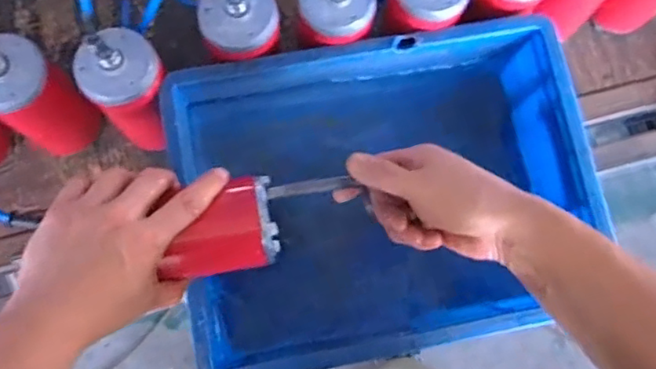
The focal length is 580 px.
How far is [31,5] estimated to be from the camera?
28.81 inches

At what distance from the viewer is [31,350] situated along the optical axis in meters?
0.39

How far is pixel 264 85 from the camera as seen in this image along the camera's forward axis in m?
0.59

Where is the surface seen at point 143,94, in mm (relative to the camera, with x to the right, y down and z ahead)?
(-176, -86, 549)

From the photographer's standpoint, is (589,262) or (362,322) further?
(362,322)

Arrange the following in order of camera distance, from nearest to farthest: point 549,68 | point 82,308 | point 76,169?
point 82,308
point 549,68
point 76,169

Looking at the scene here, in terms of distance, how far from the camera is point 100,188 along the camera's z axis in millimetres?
454

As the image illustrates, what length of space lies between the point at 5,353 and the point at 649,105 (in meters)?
0.73

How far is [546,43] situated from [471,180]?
0.22m

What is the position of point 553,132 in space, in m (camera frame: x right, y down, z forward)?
(0.230, -0.054, 0.600)

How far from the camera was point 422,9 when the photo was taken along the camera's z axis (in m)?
0.56

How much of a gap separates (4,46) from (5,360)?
29.4cm

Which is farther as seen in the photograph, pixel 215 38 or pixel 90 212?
pixel 215 38

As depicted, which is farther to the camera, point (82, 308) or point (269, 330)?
point (269, 330)

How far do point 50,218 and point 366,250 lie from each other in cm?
30.9

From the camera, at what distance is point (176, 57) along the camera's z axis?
73.3 centimetres

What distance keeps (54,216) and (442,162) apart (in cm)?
30.4

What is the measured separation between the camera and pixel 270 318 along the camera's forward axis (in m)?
0.59

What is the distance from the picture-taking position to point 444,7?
1.836 ft

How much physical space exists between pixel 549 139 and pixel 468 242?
0.676 ft

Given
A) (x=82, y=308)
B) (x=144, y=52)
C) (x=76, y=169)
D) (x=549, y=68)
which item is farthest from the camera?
(x=76, y=169)

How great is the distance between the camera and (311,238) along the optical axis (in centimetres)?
61.5

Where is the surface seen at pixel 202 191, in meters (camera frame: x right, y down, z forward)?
(-0.100, 0.005, 0.461)
